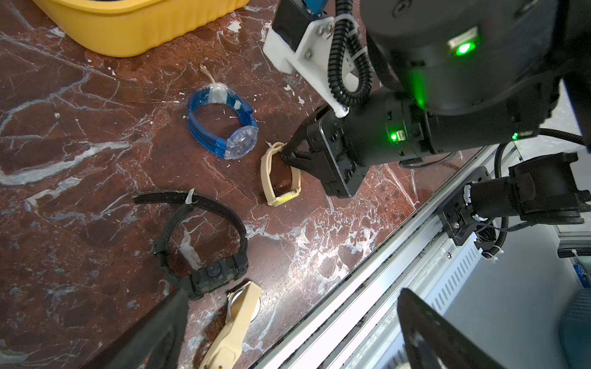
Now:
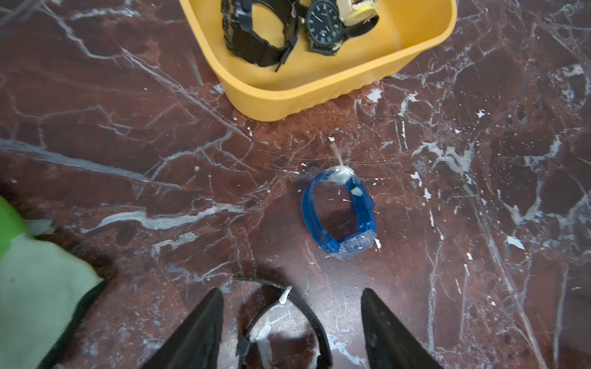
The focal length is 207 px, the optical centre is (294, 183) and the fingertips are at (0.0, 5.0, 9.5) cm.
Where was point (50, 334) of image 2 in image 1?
out of view
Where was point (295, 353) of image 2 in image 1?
[221, 249]
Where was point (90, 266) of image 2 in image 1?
out of view
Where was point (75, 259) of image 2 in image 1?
out of view
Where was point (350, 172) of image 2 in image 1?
[225, 88]
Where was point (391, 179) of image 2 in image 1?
[268, 93]
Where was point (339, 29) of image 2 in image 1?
out of view
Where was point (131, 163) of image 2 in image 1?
out of view
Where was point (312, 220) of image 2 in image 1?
[203, 136]
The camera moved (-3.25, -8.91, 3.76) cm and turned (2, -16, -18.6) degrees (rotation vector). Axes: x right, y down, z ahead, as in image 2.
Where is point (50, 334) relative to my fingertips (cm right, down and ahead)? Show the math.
Same point in image 1: out of view, so can't triangulate
Depth ≈ 14.1 cm
Right of the camera ≈ -16.7 cm
Down from the camera ≈ 9.7 cm
Offset = (right, down, depth) - fingertips = (-16.7, 9.7, 14.1) - (0.0, 5.0, 9.5) = (-16.7, 4.7, 4.6) cm
Between the fingers? no
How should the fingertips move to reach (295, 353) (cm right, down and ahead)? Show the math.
Same point in image 1: (221, 249)
Lens distortion: small
With the camera's turn undone = (221, 249) rotated by (-2, 16, 18.6) degrees = (263, 236)
Parallax in y = 236 - 353 = -117 px
Pixels from centre = 236 - 183 = 53 px
Depth = (focal length * move down - pixels from centre * move ahead) / parallax = (207 * (-8.91) - 53 * 3.76) / (-117) = (-1844.37 - 199.28) / (-117) = -2043.65 / (-117) = 17.5 cm
Right of the camera ≈ 0.1 cm
Down from the camera ≈ 13.5 cm
Offset = (right, down, depth) - fingertips = (0.1, 13.5, 17.5) - (0.0, 5.0, 9.5) = (0.1, 8.5, 8.0) cm
Between the fingers? no
